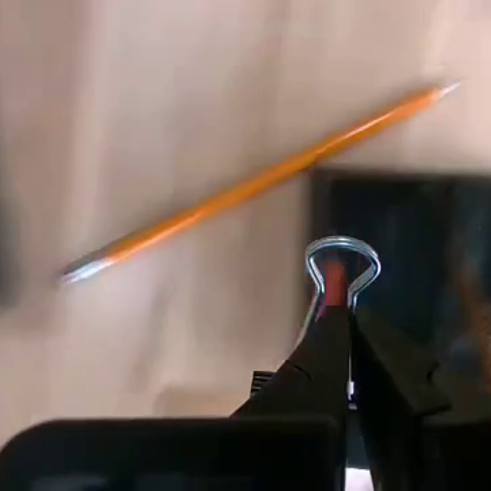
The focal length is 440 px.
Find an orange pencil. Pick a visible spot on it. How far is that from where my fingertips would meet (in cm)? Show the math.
Where the fingertips would meet: pixel (355, 322), depth ≈ 10.9 cm
Orange pencil: pixel (257, 183), depth ≈ 18.3 cm
Ahead = object depth - fingertip depth = 18.3 - 10.9 = 7.4 cm
Right of the fingertips ≈ -3.3 cm
Down from the fingertips ≈ -4.5 cm
Total distance = sqrt(ahead^2 + right^2 + down^2) = sqrt(7.4^2 + (-3.3)^2 + (-4.5)^2) = 9.3 cm
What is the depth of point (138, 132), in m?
0.169
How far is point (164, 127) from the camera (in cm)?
17.1
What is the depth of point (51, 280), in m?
0.175
